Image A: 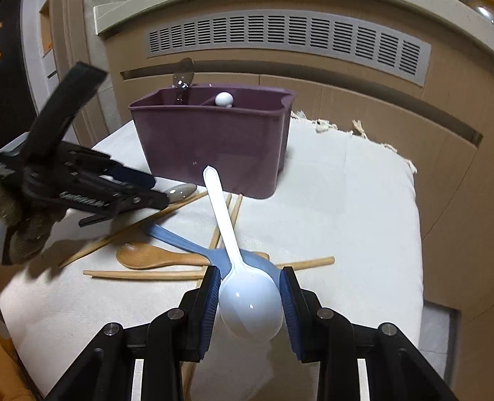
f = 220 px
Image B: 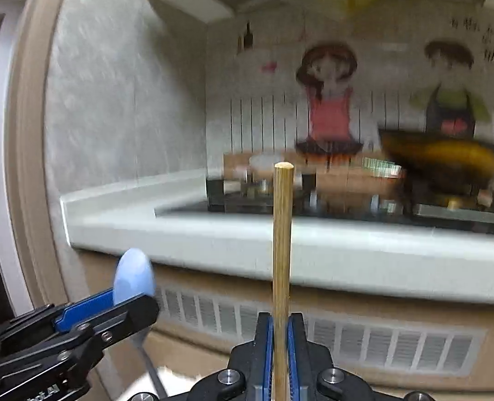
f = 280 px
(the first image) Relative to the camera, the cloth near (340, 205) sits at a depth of 238 millimeters.
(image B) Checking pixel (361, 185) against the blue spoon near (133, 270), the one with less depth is the blue spoon near (133, 270).
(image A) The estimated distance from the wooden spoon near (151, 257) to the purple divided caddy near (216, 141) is 127 millimeters.
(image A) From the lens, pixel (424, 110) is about 255 millimeters away.
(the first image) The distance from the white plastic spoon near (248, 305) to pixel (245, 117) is 150 millimeters.
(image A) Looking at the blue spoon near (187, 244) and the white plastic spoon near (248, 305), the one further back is the blue spoon.
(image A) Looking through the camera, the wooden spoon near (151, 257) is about 184 millimeters away.
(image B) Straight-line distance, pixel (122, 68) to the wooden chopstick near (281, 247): 772 millimeters.
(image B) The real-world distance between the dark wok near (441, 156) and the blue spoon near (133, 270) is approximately 461 millimeters.
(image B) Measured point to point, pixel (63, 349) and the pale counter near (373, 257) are 273 millimeters apart.
